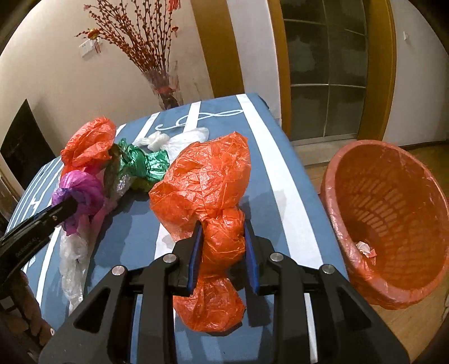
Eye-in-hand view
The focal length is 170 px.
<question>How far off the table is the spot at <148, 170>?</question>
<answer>1.3 in</answer>
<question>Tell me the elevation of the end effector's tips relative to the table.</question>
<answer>1.3 in</answer>
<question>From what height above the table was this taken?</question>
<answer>5.9 in</answer>
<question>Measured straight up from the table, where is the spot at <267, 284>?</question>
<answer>2.8 in</answer>
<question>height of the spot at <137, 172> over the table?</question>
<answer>1.5 in</answer>
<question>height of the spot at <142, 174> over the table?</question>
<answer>1.3 in</answer>
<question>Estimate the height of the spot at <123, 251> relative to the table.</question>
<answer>0.0 in</answer>
